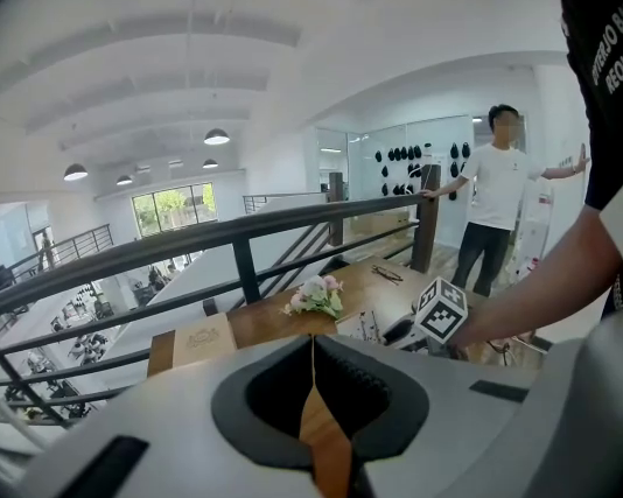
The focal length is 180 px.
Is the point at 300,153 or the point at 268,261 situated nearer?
the point at 268,261

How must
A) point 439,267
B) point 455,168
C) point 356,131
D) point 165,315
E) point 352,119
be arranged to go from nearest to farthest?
1. point 165,315
2. point 439,267
3. point 455,168
4. point 352,119
5. point 356,131

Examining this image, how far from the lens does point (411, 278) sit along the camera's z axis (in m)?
0.668

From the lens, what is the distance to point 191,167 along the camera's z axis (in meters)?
4.926

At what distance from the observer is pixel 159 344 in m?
0.391

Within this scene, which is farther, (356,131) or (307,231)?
(356,131)

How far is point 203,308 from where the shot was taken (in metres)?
1.884

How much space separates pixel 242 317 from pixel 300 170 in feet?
11.040

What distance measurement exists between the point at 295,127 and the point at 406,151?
2.297 meters

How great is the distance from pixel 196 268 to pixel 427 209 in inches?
97.64

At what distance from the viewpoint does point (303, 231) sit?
8.148ft

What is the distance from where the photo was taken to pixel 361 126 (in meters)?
3.455

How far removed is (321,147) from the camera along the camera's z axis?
3.699 metres

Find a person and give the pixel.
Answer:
(494, 203)

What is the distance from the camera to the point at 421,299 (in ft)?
0.968

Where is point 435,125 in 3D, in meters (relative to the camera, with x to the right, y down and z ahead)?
(2.329, -2.320, 2.497)

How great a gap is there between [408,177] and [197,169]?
247.40 inches

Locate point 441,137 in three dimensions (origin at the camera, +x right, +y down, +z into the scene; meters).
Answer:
(2.399, -2.068, 2.494)

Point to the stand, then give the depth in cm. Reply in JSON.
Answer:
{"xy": [372, 327], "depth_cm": 33.7}
